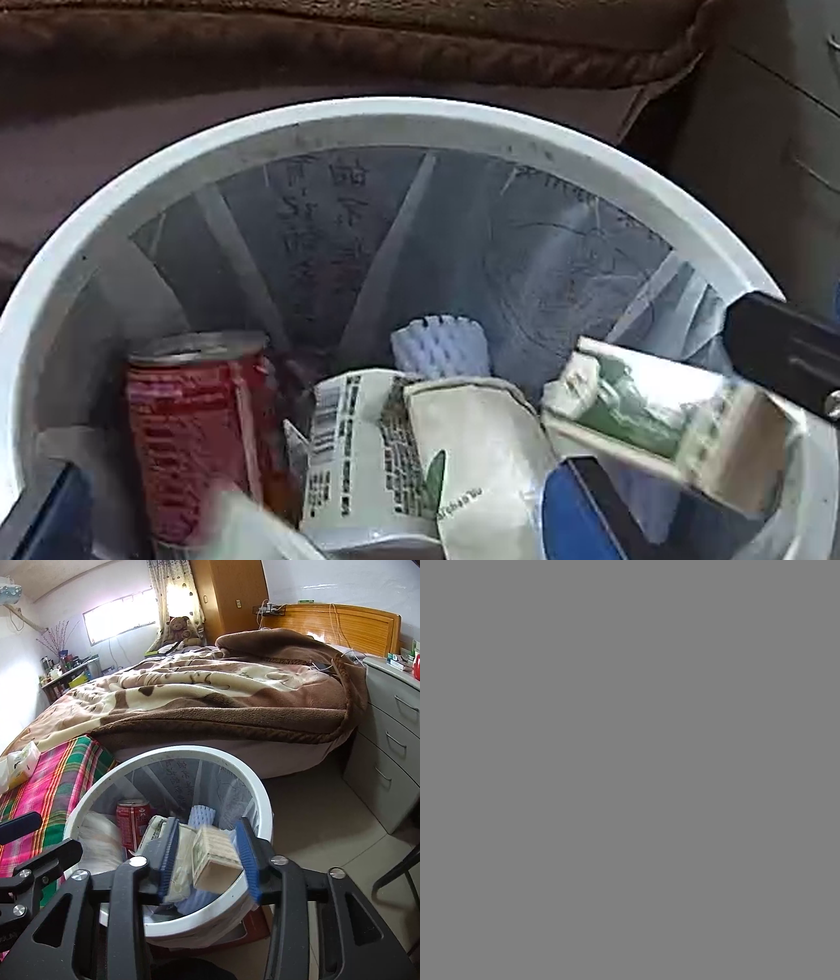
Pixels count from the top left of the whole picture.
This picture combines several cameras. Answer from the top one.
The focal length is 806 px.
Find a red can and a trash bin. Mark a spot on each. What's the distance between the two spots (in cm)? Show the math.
Red can: at (203, 428), depth ≈ 24.2 cm
Trash bin: at (14, 409), depth ≈ 20.0 cm
Gap across the image ≈ 4.7 cm
Depth gap = 24.2 − 20.0 = 4.2 cm
Total distance = √(gap across the image² + depth gap²) = √(4.7² + 4.2²) = 6.3 cm
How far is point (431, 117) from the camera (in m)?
0.292
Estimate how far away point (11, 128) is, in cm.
42.5
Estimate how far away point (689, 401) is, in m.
0.191
